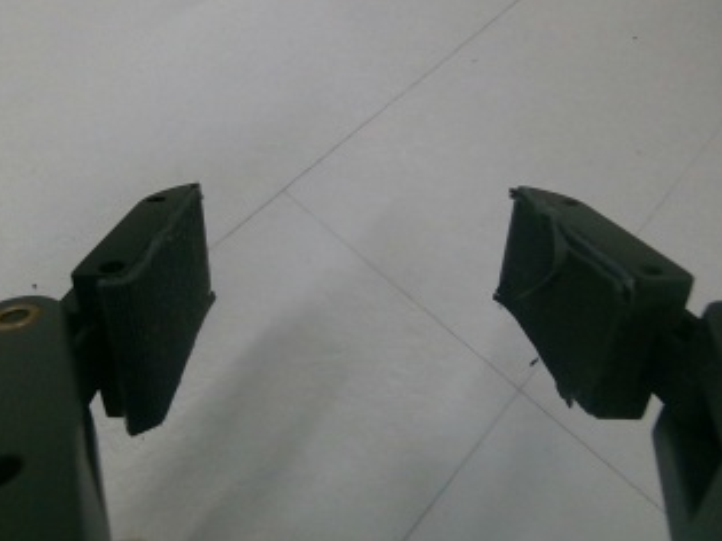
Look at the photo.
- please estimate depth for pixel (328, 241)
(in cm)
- about 15.4 centimeters
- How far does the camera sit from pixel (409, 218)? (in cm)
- about 16.0 centimeters
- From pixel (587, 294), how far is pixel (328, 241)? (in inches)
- about 3.3 inches
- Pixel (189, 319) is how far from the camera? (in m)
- about 0.100 meters
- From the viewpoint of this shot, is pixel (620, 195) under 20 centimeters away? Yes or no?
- yes
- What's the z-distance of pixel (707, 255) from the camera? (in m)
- about 0.164 meters
